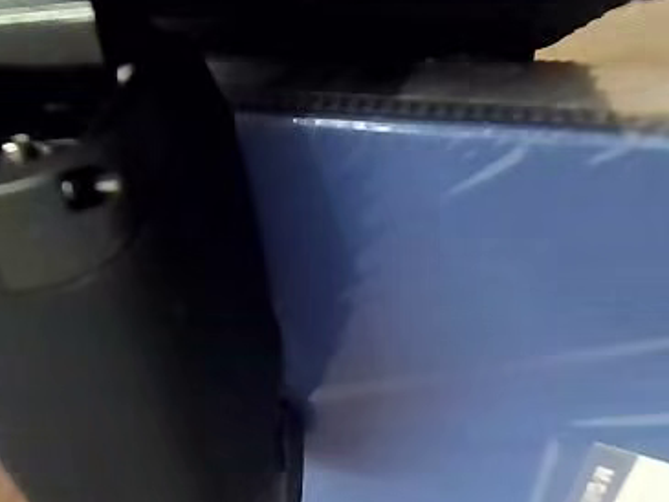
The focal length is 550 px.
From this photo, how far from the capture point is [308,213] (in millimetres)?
74

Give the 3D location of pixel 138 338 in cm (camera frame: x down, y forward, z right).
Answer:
(0.9, 6.0, -2.1)

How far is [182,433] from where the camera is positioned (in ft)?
0.221

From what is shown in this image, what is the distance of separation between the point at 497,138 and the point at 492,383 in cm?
4.3

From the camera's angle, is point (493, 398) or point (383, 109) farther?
point (493, 398)

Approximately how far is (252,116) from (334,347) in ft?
0.135

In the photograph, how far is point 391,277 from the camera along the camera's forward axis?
7.8 centimetres

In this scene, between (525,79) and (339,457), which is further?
(339,457)

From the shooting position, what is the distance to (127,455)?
0.068 meters

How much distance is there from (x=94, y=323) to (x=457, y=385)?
0.184 ft

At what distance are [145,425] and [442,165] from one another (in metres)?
0.046

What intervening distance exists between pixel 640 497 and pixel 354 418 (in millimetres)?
51

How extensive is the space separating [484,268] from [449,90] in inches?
1.00

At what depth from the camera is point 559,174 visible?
6.6cm

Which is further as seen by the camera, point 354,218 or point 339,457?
point 339,457

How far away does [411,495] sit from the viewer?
0.371 ft

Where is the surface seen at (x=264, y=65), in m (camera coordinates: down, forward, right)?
(-0.024, 0.069, -0.009)

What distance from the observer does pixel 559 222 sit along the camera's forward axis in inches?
2.79

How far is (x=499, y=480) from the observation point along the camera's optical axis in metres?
0.104

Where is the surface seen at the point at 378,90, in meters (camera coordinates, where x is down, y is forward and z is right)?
(-0.019, 0.063, 0.005)

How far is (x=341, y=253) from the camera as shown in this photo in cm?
7.7
